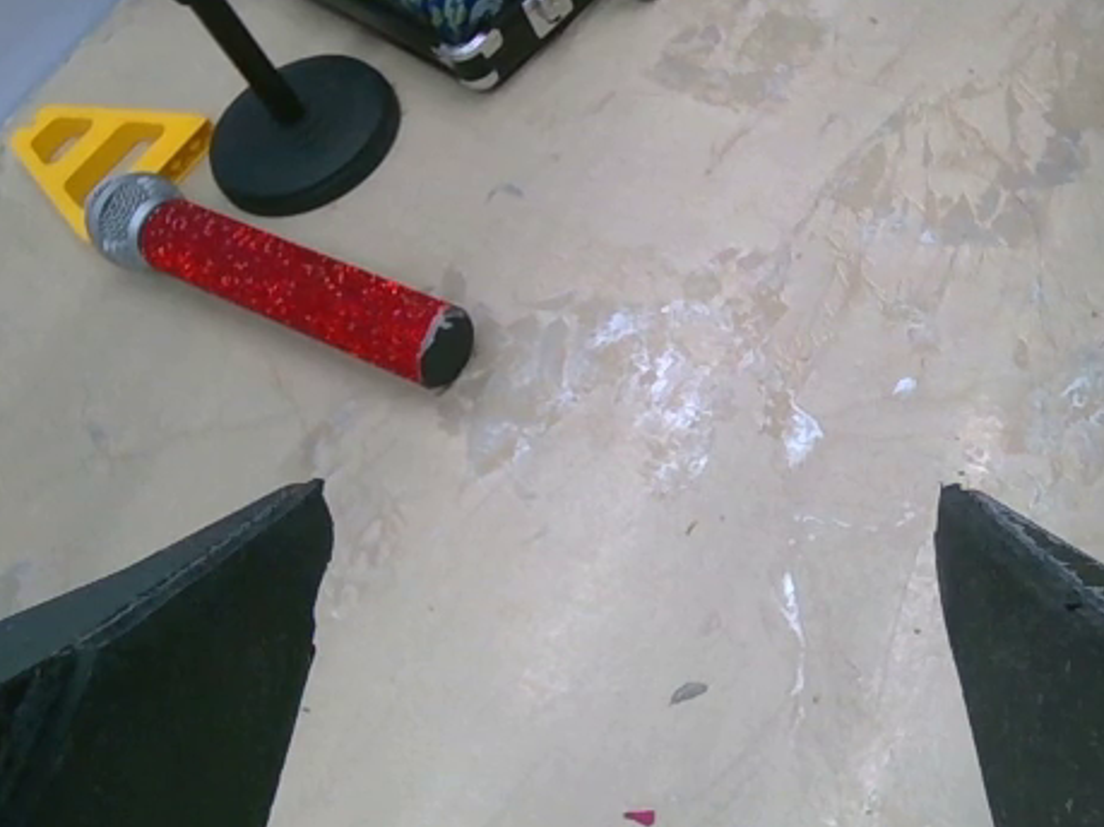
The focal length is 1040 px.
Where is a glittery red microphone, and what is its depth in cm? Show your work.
Position in the image: (383, 323)
Edges: (263, 316), (292, 243)
Apparent span = √((292 − 263)² + (316 − 243)²) = 79 px
Actual span ≈ 3.7 cm
Distance from the camera = focal length × actual span ÷ apparent span = 1040 × 3.7 ÷ 79 = 48.7 cm
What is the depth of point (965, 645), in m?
0.133
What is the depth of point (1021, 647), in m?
0.111
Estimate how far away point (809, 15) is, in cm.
55.5
